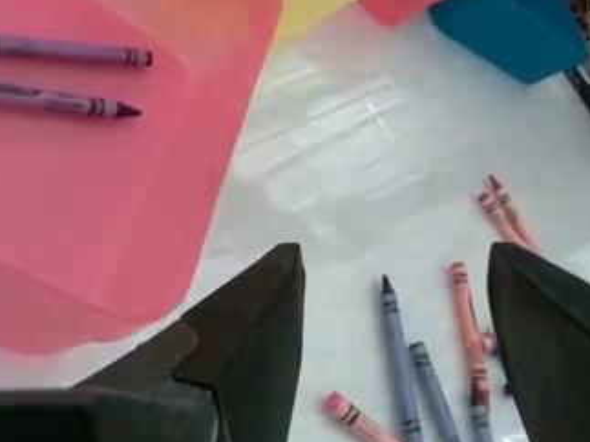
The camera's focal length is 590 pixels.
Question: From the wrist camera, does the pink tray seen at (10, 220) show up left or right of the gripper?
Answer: Left

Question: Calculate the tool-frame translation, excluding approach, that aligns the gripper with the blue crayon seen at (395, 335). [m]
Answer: 0.018 m to the right and 0.137 m down

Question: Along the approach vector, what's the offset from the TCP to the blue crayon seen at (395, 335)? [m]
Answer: ~0.174 m

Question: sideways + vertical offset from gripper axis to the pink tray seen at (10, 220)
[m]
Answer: 0.131 m to the left and 0.035 m down

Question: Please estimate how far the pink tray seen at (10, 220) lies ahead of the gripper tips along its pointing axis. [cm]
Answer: ~9.8 cm

